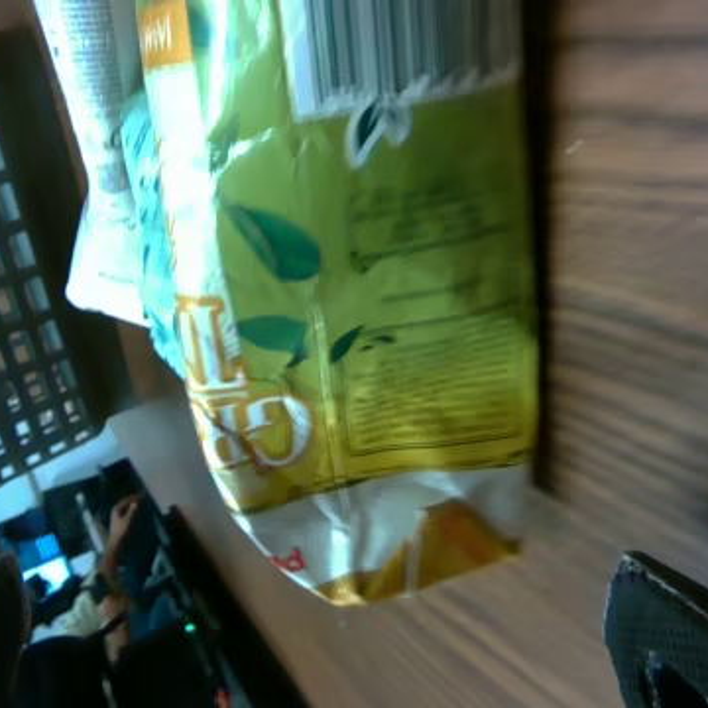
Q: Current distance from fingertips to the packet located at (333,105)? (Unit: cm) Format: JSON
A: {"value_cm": 6.9}
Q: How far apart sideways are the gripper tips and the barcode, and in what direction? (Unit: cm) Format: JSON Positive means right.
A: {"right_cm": 1.4}
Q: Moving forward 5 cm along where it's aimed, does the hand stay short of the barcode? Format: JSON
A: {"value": false}
